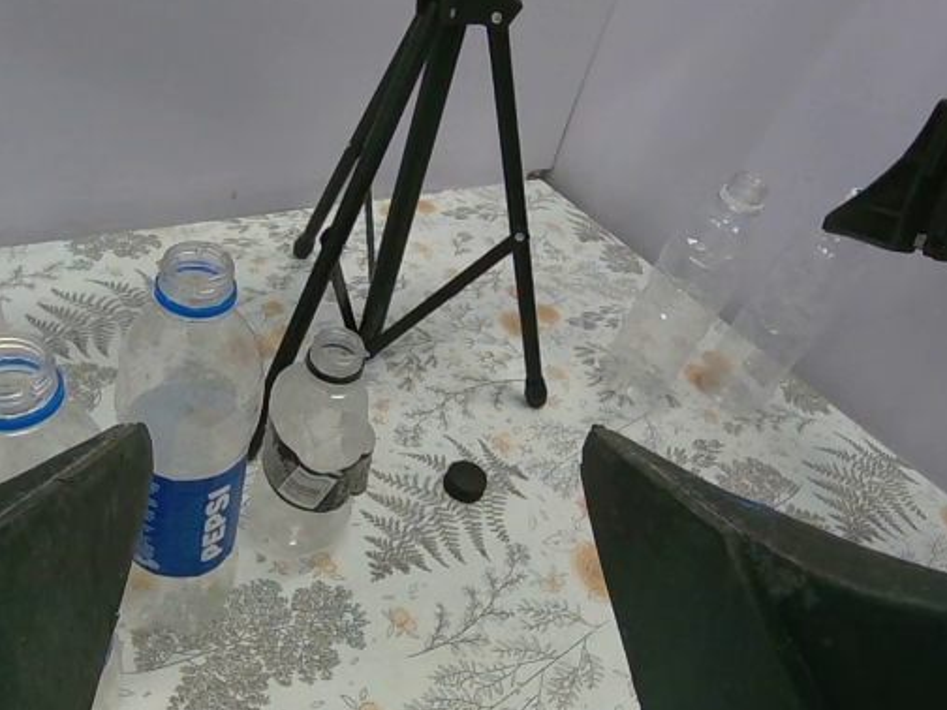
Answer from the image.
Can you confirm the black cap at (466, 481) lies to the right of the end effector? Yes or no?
yes
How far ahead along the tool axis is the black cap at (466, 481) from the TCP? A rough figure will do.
7 in
